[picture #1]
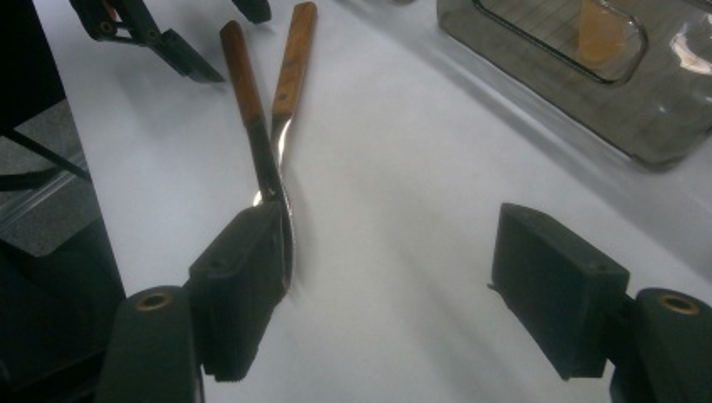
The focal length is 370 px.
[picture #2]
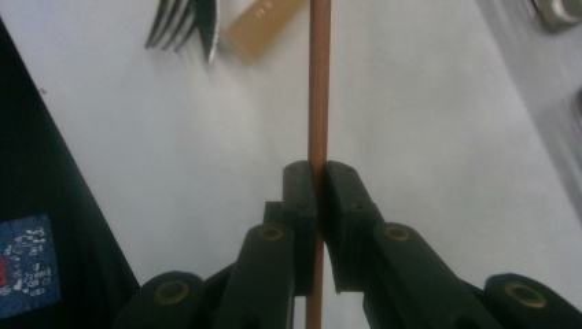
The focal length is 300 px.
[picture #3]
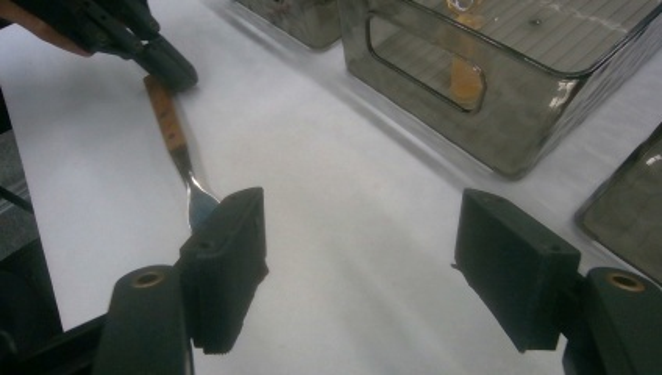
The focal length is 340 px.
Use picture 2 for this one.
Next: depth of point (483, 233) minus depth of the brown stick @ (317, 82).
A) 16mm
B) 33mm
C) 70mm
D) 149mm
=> C
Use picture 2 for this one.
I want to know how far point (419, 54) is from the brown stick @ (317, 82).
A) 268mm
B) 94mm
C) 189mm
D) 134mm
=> B
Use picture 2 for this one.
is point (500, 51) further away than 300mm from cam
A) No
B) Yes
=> A
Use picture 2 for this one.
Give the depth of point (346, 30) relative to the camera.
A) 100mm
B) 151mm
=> B
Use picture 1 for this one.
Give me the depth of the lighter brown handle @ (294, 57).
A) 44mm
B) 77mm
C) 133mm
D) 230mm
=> D
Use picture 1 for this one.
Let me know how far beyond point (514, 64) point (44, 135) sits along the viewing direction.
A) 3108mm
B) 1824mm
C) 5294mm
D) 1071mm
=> D
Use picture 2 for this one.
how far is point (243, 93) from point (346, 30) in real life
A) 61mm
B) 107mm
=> A
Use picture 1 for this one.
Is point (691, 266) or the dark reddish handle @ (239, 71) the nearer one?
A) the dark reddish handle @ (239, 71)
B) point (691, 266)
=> B
